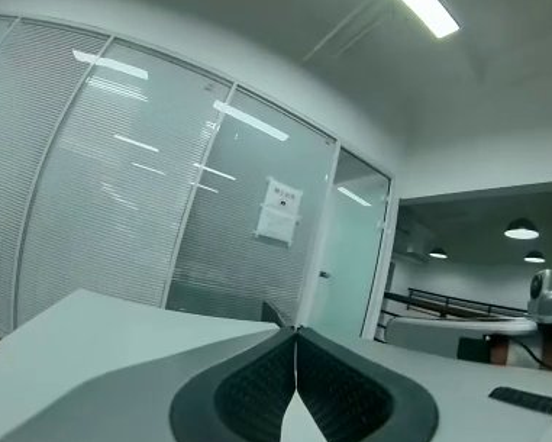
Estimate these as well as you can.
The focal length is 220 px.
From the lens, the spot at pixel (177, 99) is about 1.51 m away.
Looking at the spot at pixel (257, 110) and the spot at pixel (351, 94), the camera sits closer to the spot at pixel (257, 110).
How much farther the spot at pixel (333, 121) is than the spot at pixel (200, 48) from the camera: 0.59 m.
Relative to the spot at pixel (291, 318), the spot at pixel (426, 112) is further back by 0.62 m.
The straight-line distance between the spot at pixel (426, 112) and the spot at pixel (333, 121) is 1.61 m.
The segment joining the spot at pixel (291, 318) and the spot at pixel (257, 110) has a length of 1.88 m.
